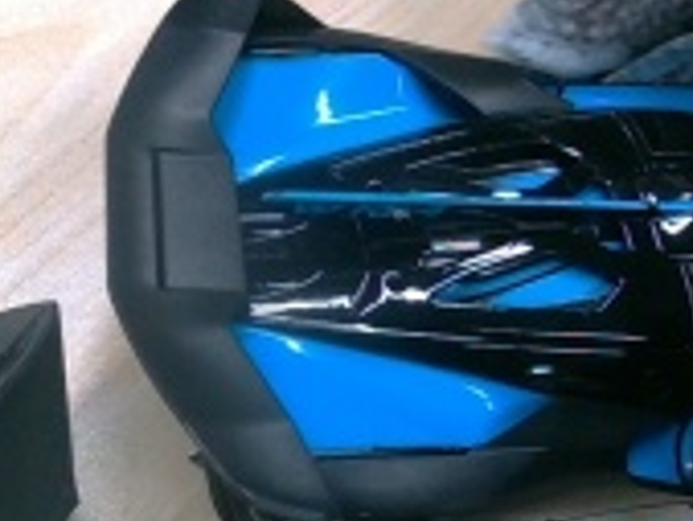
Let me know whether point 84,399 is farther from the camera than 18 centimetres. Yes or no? No
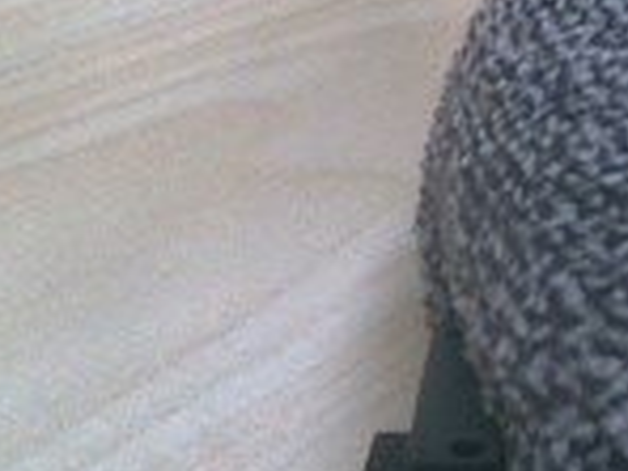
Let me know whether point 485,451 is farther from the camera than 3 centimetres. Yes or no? Yes
